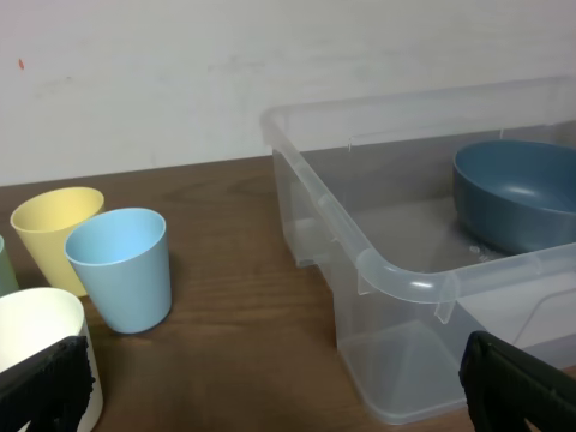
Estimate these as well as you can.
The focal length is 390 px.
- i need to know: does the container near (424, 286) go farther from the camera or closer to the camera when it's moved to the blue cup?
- Farther.
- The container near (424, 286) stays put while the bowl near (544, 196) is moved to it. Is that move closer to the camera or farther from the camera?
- Closer.
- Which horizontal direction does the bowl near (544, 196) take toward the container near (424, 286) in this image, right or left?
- Left.
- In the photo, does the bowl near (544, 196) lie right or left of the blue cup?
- Right.
